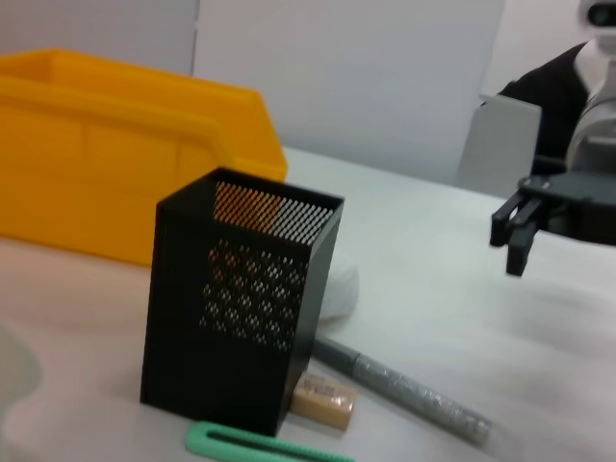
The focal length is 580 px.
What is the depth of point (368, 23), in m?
0.795
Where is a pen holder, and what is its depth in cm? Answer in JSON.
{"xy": [242, 319], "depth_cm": 27.4}
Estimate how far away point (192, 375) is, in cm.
29.1
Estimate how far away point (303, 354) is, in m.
0.313
